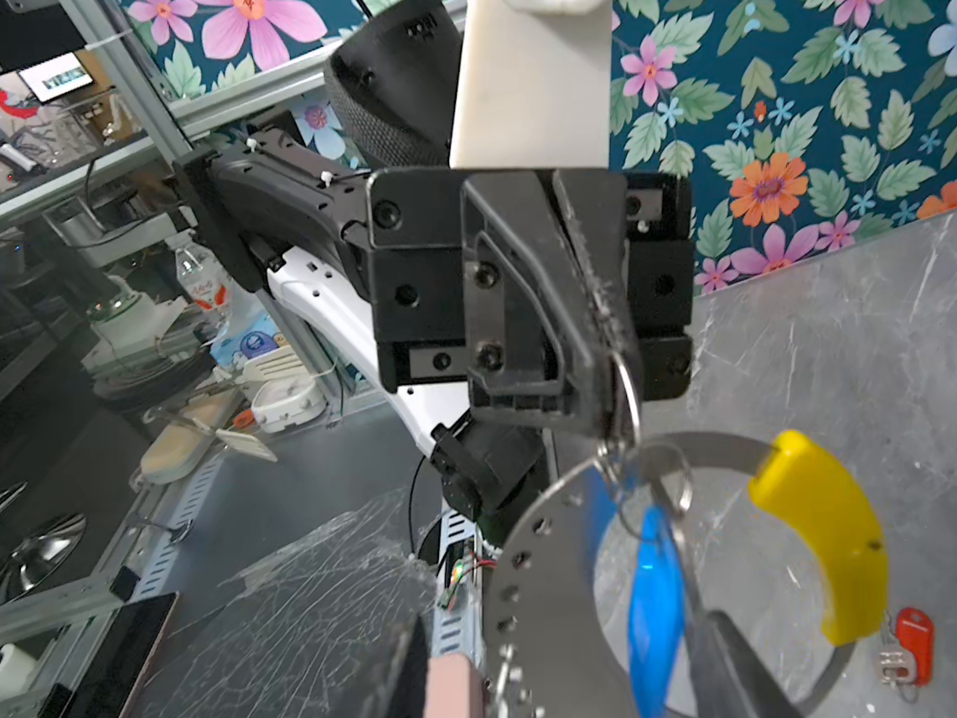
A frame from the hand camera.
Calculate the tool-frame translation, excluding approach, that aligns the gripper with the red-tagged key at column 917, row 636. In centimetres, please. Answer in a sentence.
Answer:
The alignment correction needed for the red-tagged key at column 917, row 636 in the gripper's frame is 24.2 centimetres to the right and 26.1 centimetres down.
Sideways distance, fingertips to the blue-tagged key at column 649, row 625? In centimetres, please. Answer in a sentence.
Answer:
The side offset from the fingertips to the blue-tagged key at column 649, row 625 works out to 1.6 centimetres to the right.
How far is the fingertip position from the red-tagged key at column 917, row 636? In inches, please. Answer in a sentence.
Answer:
The distance from the fingertips to the red-tagged key at column 917, row 636 is 15.7 inches.
